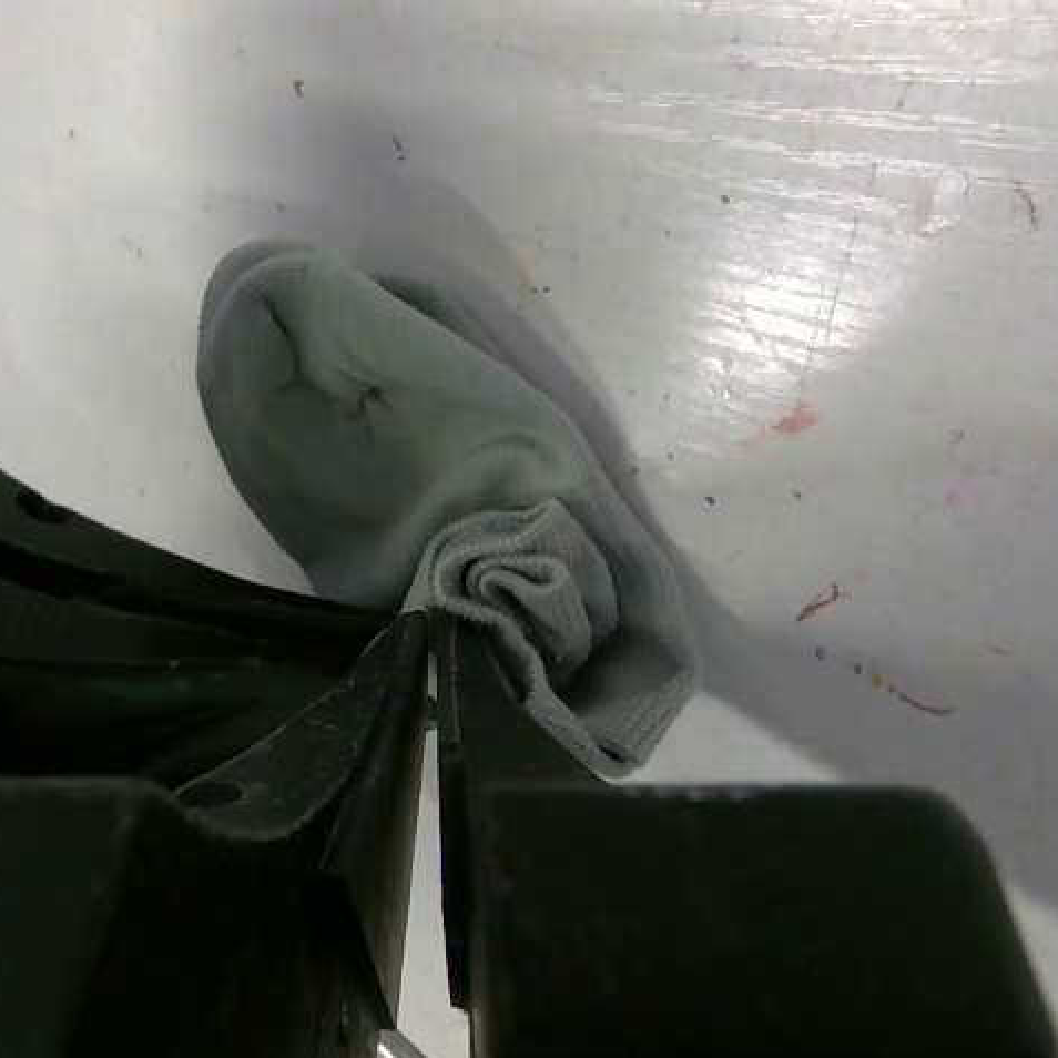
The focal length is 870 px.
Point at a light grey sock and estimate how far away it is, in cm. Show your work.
Pixel: (418, 477)
Endpoints: (223, 264), (655, 740)
Apparent size = √((655 - 223)² + (740 - 264)²) = 643 px
True size ≈ 10.7 cm
Distance from the camera = focal length · true size / apparent size = 870 · 10.7 / 643 = 14.5 cm
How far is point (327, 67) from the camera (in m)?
0.148
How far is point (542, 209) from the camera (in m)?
0.130
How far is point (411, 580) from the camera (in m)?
0.163
